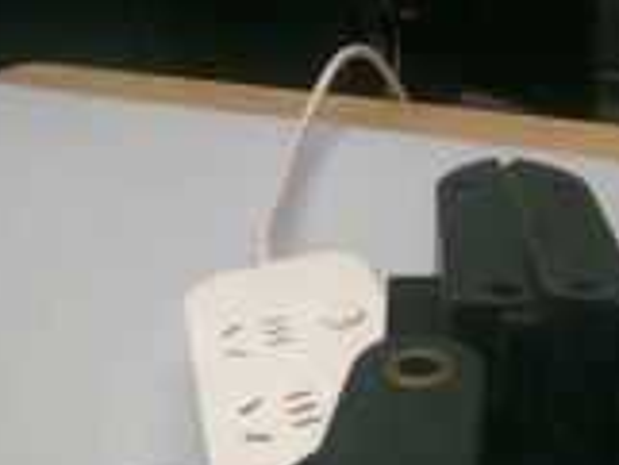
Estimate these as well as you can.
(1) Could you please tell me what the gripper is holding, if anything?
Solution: The gripper doesn't appear to be holding anything.
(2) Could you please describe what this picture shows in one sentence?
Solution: A white power strip with a cable lies on a pale tabletop with a wood-coloured edge, with part of a dark gripper in the foreground.
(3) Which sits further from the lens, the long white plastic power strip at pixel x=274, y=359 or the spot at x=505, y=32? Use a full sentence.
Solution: Out of the spot at x=505, y=32 and the long white plastic power strip at pixel x=274, y=359, the one further from the camera is the spot at x=505, y=32.
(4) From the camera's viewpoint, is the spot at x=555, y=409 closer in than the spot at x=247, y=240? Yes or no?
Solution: yes
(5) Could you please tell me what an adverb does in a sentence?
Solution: An adverb modifies a verb, an adjective or another adverb.
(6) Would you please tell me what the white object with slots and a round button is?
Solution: A power strip.
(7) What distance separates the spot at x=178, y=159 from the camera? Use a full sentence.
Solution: The camera is separated from the spot at x=178, y=159 by 0.514 metres.
